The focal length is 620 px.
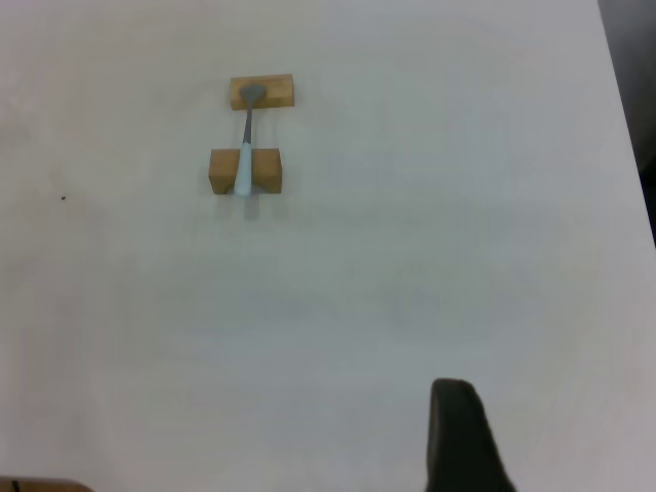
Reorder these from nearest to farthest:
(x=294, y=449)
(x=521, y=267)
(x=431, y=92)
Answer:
(x=294, y=449), (x=521, y=267), (x=431, y=92)

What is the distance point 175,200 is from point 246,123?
0.10m

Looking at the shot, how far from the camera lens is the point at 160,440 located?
48.2 centimetres

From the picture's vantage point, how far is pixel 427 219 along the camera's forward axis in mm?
577

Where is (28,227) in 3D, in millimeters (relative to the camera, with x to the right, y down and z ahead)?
(-269, -23, 574)

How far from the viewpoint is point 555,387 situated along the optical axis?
50.1cm

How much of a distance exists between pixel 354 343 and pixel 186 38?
0.40 metres

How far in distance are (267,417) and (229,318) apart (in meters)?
0.09

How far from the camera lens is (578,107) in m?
0.64

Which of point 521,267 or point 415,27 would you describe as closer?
point 521,267

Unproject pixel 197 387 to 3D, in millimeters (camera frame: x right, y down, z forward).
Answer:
(-101, 109, 502)

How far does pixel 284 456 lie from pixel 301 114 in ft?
1.11

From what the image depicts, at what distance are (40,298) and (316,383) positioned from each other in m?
0.25

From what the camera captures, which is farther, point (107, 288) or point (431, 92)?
point (431, 92)

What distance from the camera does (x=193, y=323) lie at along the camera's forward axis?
0.53 m

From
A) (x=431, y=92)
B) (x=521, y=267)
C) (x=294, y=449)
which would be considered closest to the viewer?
(x=294, y=449)

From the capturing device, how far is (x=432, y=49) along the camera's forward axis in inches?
26.84

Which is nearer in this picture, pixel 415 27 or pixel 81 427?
pixel 81 427

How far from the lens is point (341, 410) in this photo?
493 mm

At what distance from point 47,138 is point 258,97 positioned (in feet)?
0.70

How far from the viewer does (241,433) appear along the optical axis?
0.48 meters

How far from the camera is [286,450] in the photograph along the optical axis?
0.48 m

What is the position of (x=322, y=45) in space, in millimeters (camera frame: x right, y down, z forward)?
(-1, -226, 685)
